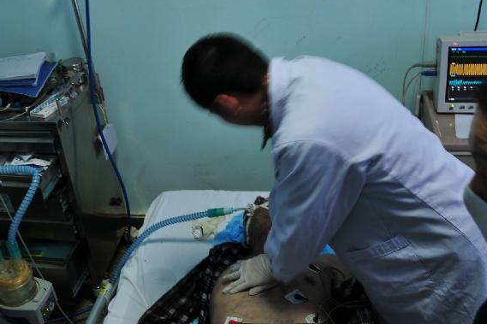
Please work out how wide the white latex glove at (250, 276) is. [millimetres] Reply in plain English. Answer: The real-world width of the white latex glove at (250, 276) is close to 95 millimetres.
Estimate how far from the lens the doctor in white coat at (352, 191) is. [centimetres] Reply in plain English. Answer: From the lens, the doctor in white coat at (352, 191) is about 124.0 centimetres away.
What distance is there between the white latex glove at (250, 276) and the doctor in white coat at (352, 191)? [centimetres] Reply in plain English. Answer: The white latex glove at (250, 276) and the doctor in white coat at (352, 191) are 40.8 centimetres apart.
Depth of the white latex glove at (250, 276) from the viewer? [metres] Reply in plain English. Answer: In camera coordinates, the white latex glove at (250, 276) has a depth of 1.491 metres.
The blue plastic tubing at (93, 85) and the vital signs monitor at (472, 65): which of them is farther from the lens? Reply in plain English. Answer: For the blue plastic tubing at (93, 85) versus the vital signs monitor at (472, 65), the deeper object is the blue plastic tubing.
